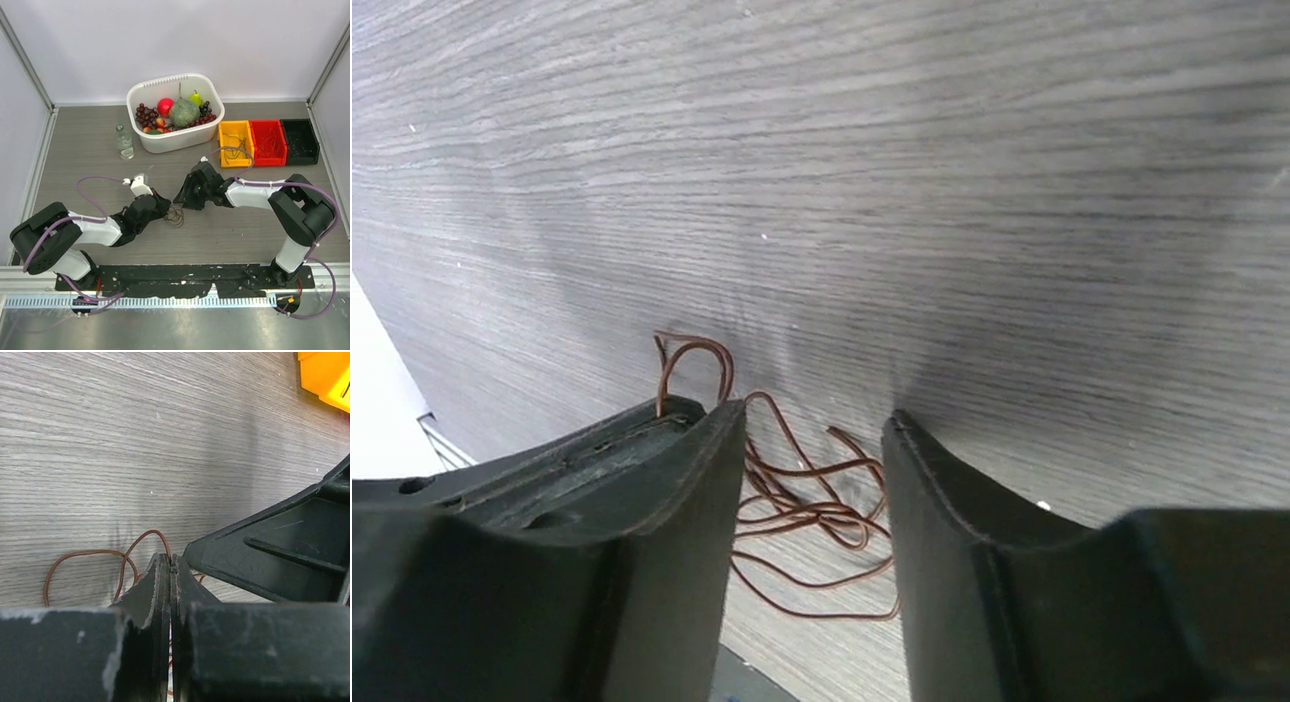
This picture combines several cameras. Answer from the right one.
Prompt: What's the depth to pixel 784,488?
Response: 200 millimeters

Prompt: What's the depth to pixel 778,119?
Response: 128 millimeters

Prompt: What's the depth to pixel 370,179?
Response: 329 millimeters

